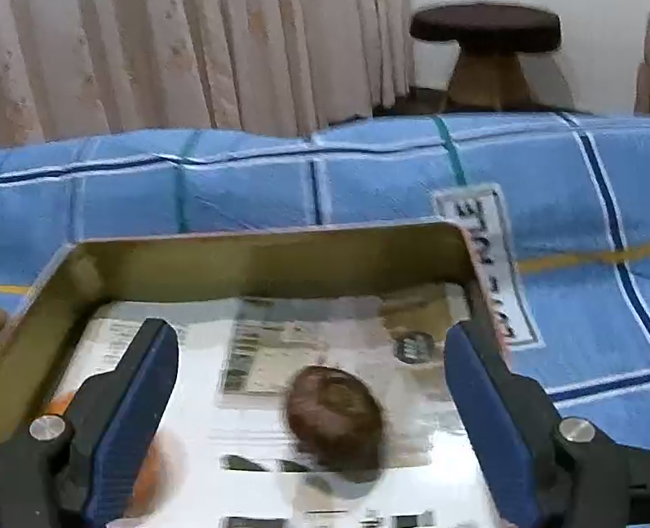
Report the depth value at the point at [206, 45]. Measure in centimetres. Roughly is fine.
134
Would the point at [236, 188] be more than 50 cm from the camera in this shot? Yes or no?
No.
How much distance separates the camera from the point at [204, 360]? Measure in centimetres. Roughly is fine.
23
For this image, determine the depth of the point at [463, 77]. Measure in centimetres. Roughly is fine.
183
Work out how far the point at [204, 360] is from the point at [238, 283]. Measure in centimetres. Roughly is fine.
5
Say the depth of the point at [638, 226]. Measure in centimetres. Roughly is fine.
24
